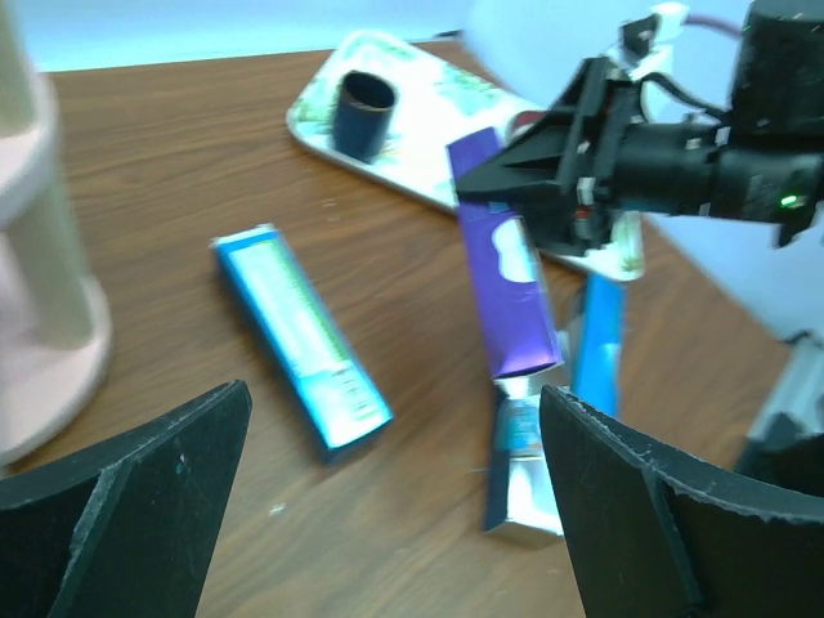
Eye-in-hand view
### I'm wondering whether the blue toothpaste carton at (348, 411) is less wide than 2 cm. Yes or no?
no

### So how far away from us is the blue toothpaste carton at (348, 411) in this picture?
34.5 cm

